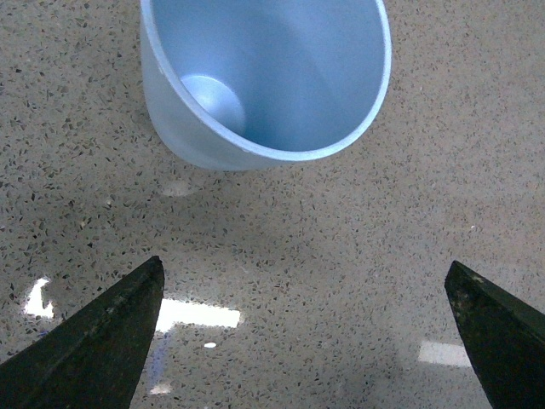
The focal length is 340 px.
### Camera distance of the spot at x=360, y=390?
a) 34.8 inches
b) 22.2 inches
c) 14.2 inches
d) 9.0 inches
d

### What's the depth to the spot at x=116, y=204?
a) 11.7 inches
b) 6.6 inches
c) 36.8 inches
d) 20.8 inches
b

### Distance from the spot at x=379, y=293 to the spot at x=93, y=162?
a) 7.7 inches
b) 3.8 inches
a

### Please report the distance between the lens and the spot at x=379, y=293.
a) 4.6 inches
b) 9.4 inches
b

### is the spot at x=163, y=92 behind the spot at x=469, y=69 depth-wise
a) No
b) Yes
a

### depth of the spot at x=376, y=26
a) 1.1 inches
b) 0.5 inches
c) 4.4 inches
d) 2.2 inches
c

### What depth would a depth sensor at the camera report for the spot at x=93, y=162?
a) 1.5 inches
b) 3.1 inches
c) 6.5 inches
c

